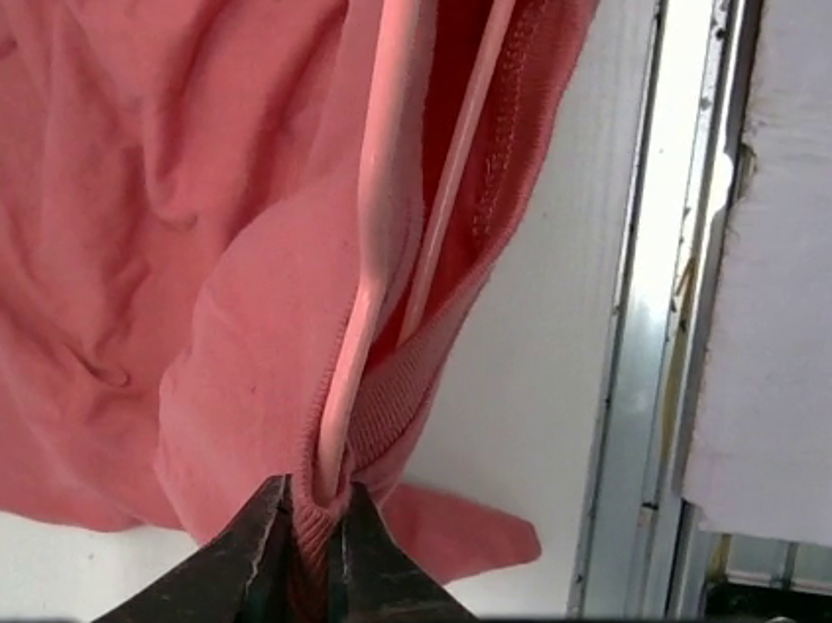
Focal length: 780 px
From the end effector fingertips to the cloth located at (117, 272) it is 28.1 cm.
